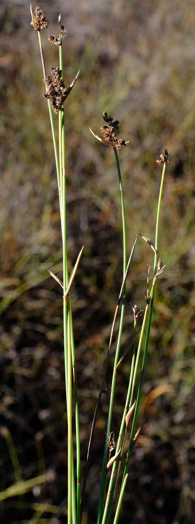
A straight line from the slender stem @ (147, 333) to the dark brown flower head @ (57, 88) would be 124 millimetres long.
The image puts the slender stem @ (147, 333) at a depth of 267 millimetres.
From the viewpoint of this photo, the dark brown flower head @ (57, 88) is 253 millimetres away.
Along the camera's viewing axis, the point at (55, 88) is 253 millimetres out.
